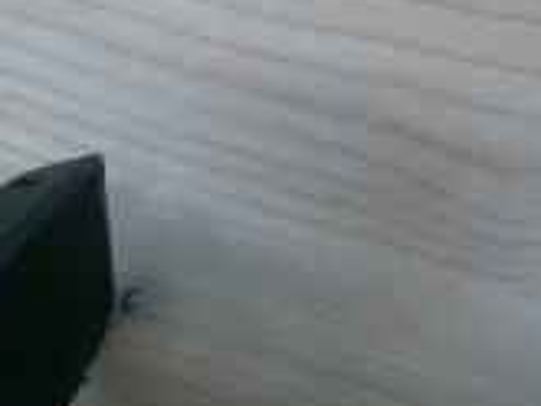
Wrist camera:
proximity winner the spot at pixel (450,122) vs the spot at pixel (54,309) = spot at pixel (54,309)
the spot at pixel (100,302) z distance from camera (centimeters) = 9
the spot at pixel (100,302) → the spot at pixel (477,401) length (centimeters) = 5
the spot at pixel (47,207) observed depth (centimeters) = 8
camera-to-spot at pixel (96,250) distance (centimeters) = 9
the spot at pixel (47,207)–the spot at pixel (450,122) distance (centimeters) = 6
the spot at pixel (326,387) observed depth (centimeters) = 10
